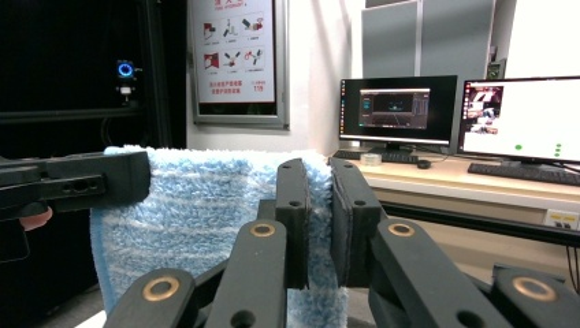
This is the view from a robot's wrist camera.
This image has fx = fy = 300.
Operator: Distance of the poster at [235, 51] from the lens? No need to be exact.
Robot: The poster at [235, 51] sits 153 centimetres from the camera.
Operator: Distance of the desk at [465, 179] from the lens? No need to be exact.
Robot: The desk at [465, 179] sits 120 centimetres from the camera.
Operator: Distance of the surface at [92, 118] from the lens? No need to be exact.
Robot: The surface at [92, 118] sits 133 centimetres from the camera.
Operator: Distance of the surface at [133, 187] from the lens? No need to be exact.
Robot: The surface at [133, 187] sits 14 centimetres from the camera.
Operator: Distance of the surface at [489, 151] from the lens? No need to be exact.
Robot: The surface at [489, 151] sits 139 centimetres from the camera.
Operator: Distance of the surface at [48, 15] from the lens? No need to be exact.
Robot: The surface at [48, 15] sits 118 centimetres from the camera.
